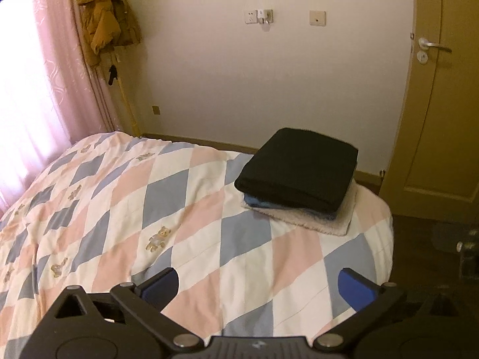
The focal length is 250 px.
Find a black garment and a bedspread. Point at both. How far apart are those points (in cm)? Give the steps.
Black garment: pixel (301, 168), depth ≈ 54.8 cm
Bedspread: pixel (123, 207), depth ≈ 63.3 cm
Offset across the image ≈ 48.9 cm
Depth offset = 63.3 − 54.8 = 8.5 cm
Distance = √(offset across the image² + depth offset²) = √(48.9² + 8.5²) = 49.6 cm
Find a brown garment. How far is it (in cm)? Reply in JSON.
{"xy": [107, 24], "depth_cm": 101.6}
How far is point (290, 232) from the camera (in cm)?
59.1
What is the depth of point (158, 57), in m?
1.510
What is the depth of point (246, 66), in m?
1.379
